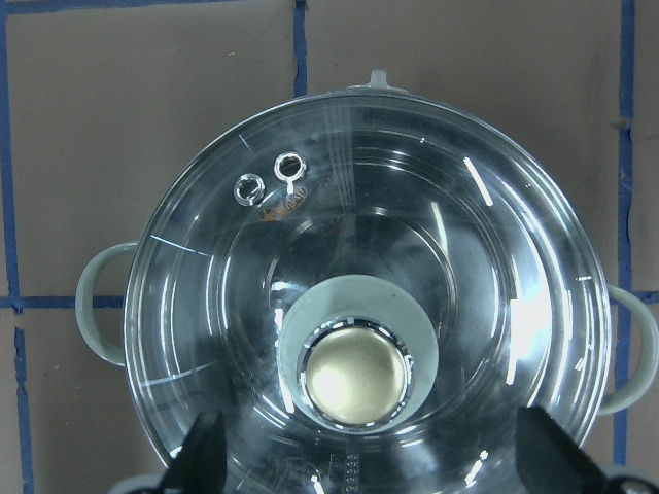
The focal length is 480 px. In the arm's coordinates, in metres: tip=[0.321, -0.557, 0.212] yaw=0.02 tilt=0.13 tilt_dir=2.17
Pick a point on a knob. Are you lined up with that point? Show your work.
Knob: pixel (358, 379)
Going straight down, the gripper lands at: (367, 401)
Gap right in the picture ~ -0.003 m
Gap up in the picture ~ 0.009 m
Picture right, in the arm's axes = (cos(yaw), sin(yaw)) = (cos(0.02), sin(0.02)) = (1.000, 0.020)
Picture up, in the arm's axes = (-sin(yaw), cos(yaw)) = (-0.020, 1.000)
Move = gap right * picture right + gap up * picture up = -0.003 * (1.000, 0.020) + 0.009 * (-0.020, 1.000) = (-0.003, 0.009) m
Target = tip + move = (0.321, -0.557) + (-0.003, 0.009) = (0.318, -0.548) m
Distance to move = sqrt((-0.003)**2 + 0.009**2) = 0.009 m
Lined up (within 0.02 m)? 0.009 < 0.02, so yes
